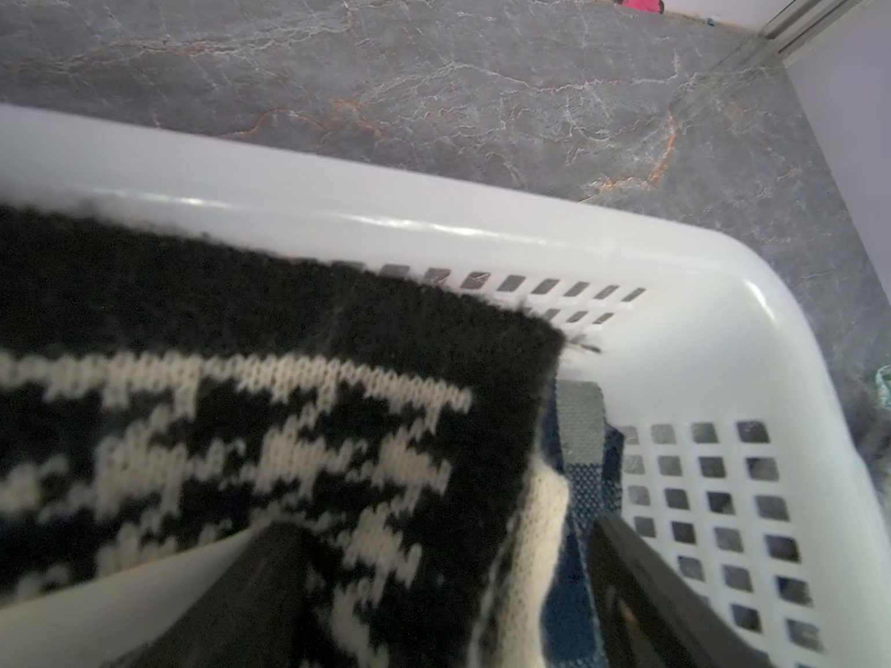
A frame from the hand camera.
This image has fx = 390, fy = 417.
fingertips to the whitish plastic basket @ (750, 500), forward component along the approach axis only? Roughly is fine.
23 mm
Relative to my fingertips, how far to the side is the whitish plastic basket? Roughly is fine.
99 mm to the right
